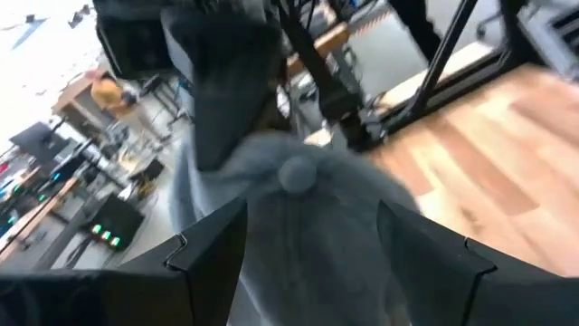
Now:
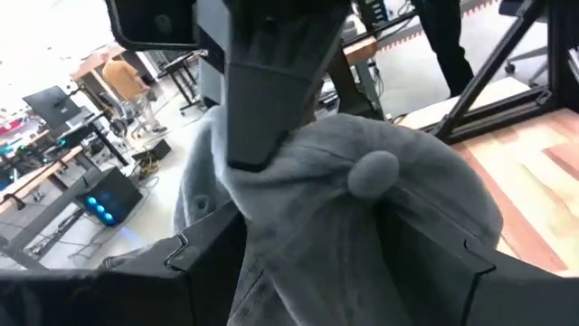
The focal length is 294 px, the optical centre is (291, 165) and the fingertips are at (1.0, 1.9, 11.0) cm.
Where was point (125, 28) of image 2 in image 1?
[120, 63]
